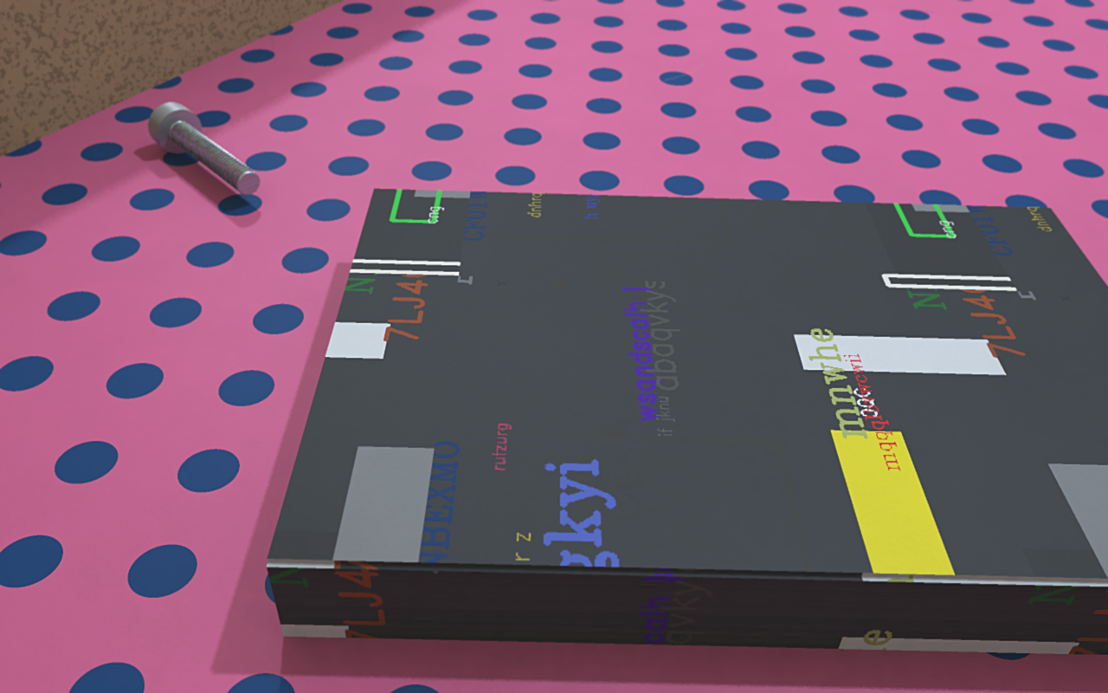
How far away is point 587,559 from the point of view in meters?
0.177

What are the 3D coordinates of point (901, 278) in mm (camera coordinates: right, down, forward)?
(87, -17, 249)

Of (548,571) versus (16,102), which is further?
(16,102)

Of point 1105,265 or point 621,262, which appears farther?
point 1105,265

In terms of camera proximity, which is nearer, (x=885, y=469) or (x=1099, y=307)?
(x=885, y=469)

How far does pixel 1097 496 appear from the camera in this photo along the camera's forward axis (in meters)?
0.193

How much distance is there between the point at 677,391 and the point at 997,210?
0.125 m

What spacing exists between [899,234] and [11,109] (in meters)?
0.281

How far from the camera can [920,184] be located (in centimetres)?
33.0

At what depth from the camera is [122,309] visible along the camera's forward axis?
0.870 feet

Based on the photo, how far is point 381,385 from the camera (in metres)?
0.212

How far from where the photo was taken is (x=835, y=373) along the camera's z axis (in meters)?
0.219

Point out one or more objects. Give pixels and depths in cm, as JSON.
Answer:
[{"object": "bolt", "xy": [189, 139], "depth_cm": 31.8}]

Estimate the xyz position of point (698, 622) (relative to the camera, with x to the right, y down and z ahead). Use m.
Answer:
(0.027, 0.051, 0.185)

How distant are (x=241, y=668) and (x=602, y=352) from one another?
0.098 metres

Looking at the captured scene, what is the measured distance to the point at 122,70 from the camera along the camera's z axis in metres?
0.356

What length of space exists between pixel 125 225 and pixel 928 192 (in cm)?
25.4

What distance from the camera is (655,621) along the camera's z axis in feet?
0.606
